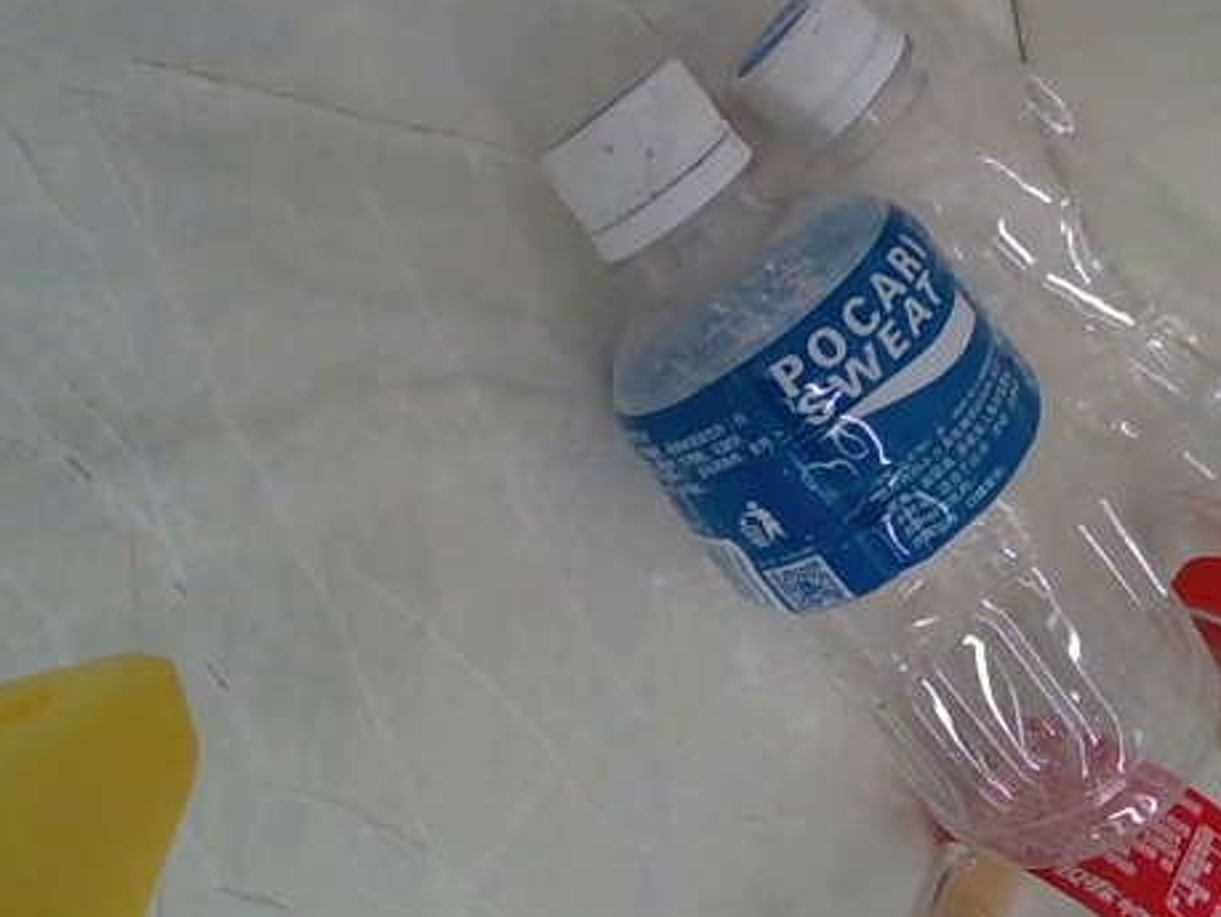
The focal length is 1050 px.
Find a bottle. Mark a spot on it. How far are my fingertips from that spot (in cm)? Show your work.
Where the fingertips would meet: at (713, 711), depth: about 9.3 cm
Bottle: at (859, 446), depth: about 16.4 cm
Forward = object depth - fingertip depth = 16.4 - 9.3 = 7.1 cm
Right of the fingertips: about 2.3 cm
Down from the fingertips: about -1.5 cm
Distance = sqrt(forward^2 + right^2 + down^2) = sqrt(7.1^2 + 2.3^2 + (-1.5)^2) = 7.6 cm
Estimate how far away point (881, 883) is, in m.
0.227
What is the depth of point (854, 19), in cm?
20.1
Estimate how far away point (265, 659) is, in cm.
16.9
